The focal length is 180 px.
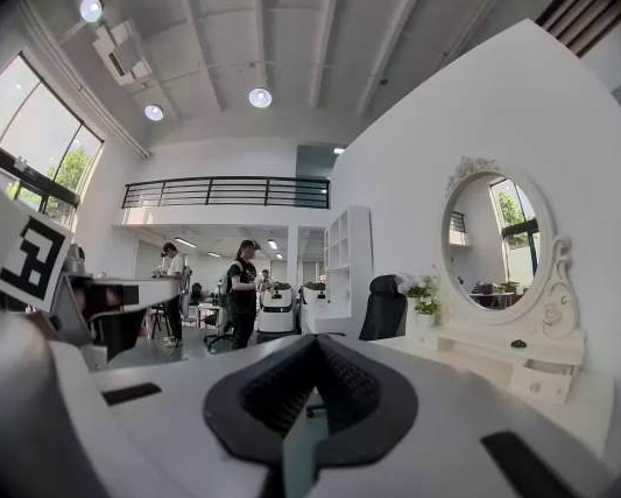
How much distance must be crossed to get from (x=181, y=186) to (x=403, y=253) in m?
5.14

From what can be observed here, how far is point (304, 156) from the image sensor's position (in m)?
4.55

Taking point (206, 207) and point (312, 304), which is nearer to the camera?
point (312, 304)

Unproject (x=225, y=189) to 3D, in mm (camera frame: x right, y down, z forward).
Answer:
(-2098, -1463, 4010)

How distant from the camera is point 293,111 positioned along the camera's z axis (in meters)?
4.32

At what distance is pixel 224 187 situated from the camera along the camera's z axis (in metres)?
4.01

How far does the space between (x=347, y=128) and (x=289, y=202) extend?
111.03 inches

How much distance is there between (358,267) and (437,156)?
3.798 ft

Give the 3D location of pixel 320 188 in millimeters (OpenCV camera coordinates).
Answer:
(250, -1489, 4179)

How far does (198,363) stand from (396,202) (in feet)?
4.71

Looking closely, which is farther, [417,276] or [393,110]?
[393,110]

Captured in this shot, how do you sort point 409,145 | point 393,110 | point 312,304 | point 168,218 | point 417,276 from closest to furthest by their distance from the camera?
point 417,276 < point 409,145 < point 393,110 < point 312,304 < point 168,218

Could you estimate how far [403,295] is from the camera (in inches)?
41.97

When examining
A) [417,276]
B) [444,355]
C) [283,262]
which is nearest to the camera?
[444,355]

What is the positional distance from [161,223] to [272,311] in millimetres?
3739

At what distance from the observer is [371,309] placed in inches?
55.98

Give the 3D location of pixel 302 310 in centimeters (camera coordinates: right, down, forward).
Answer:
(-13.7, 100.5, 276.7)

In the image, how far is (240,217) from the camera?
12.784 ft

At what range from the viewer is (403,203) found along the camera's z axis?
3.766ft

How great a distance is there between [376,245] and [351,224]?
345 millimetres

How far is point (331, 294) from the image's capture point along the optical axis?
2244mm

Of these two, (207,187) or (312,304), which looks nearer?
(312,304)

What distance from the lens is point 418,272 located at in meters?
0.95
